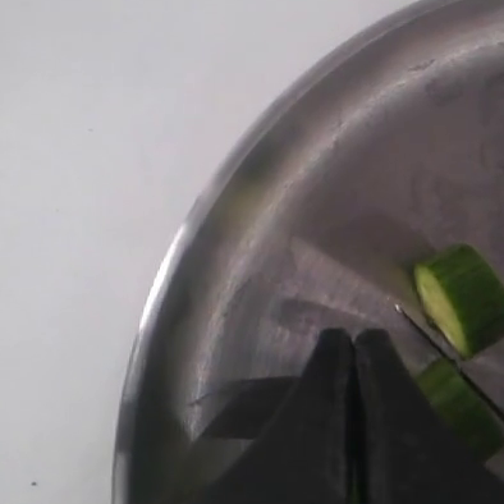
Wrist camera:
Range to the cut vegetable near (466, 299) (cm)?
15.9
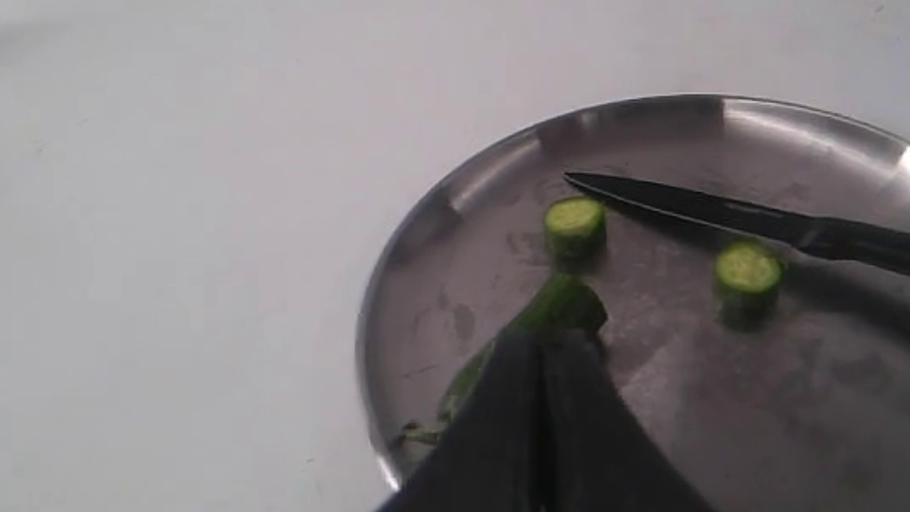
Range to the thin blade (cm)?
37.2
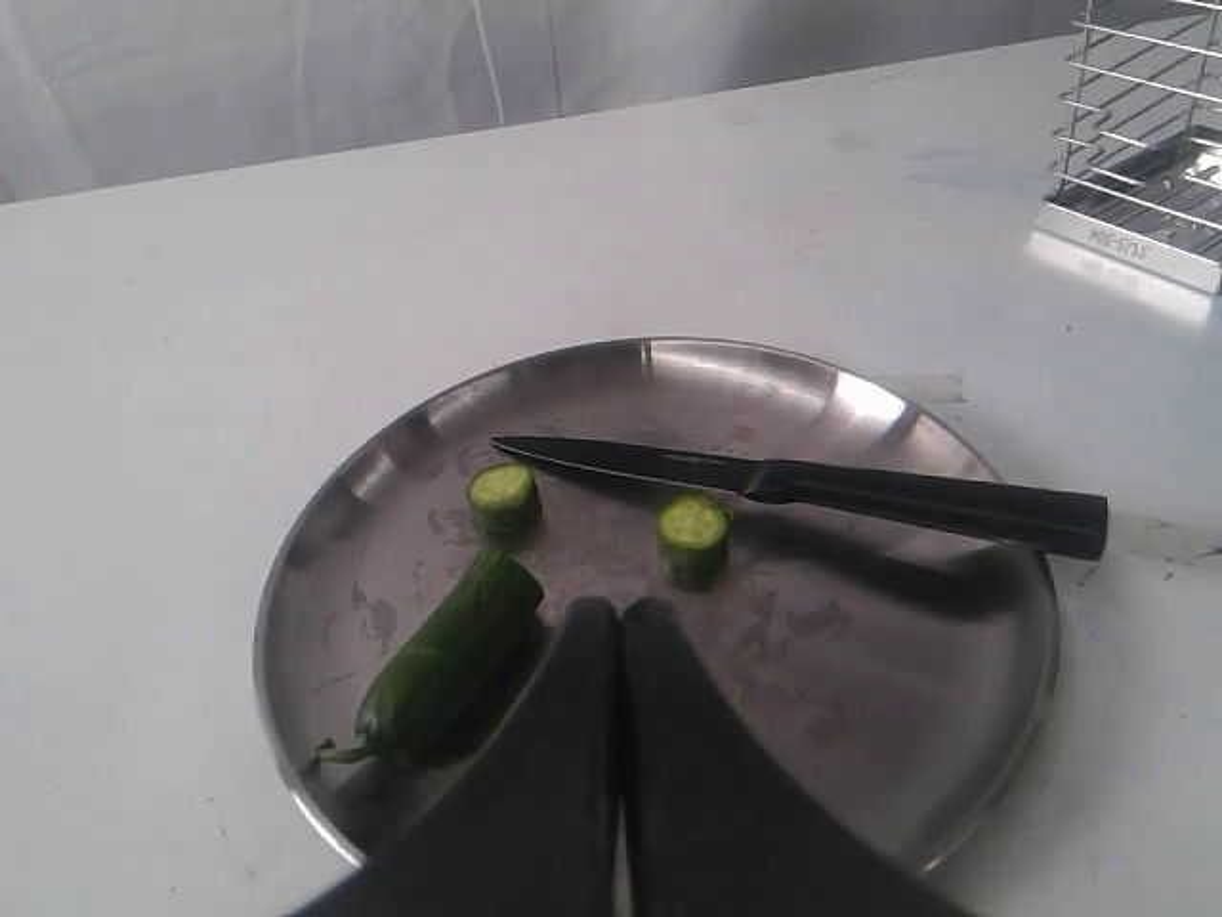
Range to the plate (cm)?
29.6
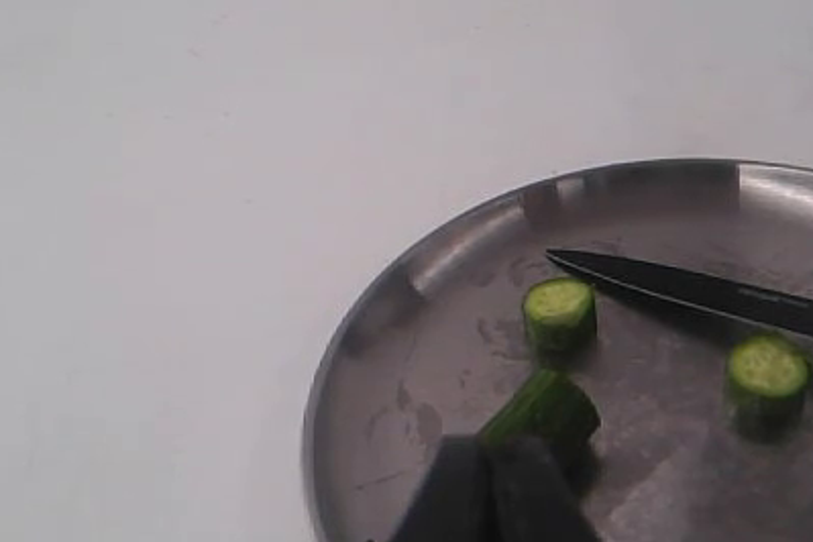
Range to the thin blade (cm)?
37.5
